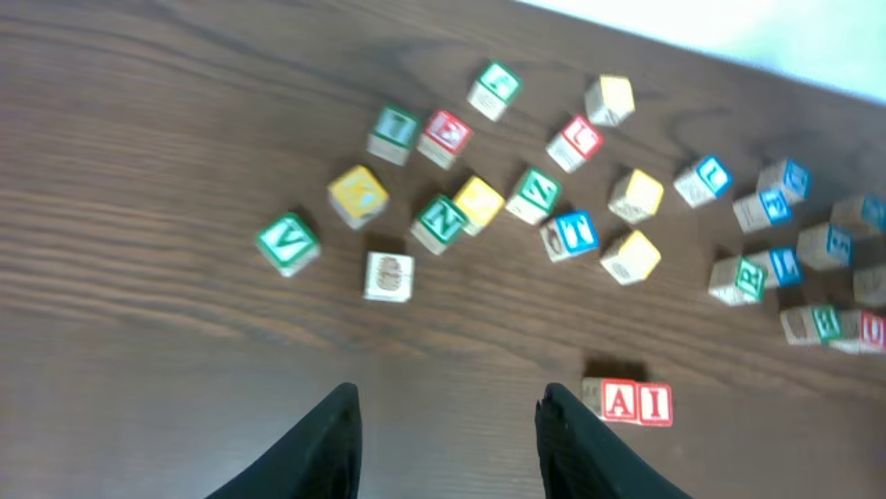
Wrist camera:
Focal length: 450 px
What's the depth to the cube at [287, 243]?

Looks like 12.0in.

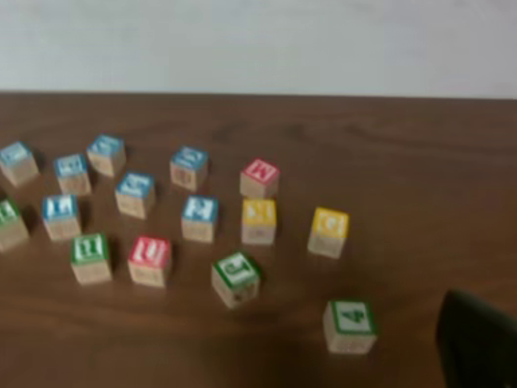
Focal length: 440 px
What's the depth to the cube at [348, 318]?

Looks like 13.2in.

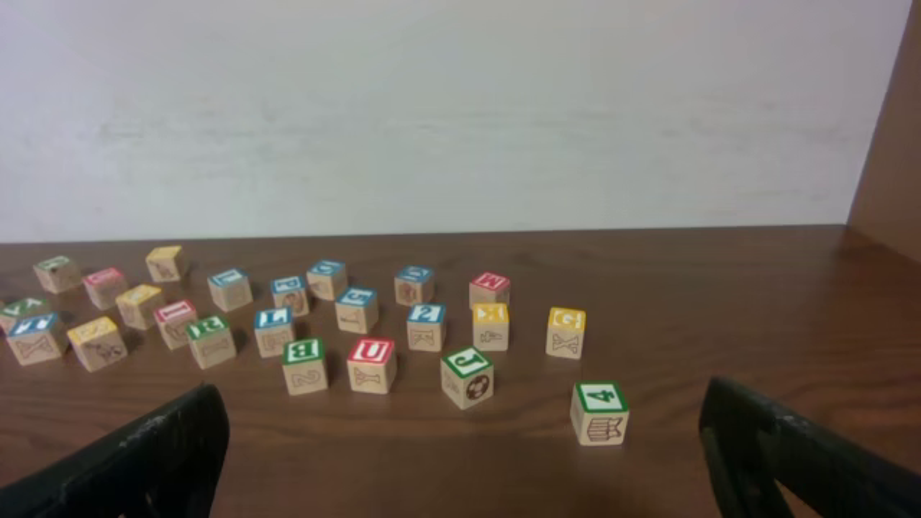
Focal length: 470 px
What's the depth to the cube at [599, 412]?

Looks like 12.1in.

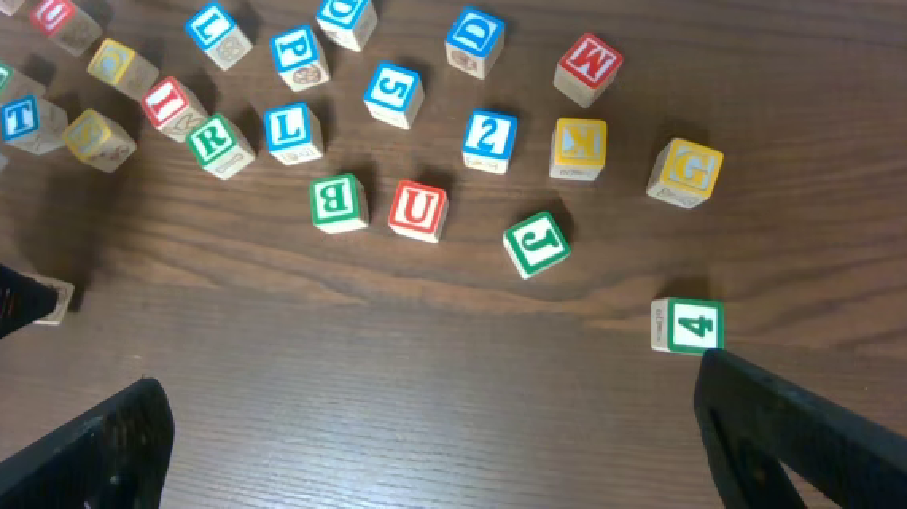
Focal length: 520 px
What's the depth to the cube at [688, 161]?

Looks like 12.1in.

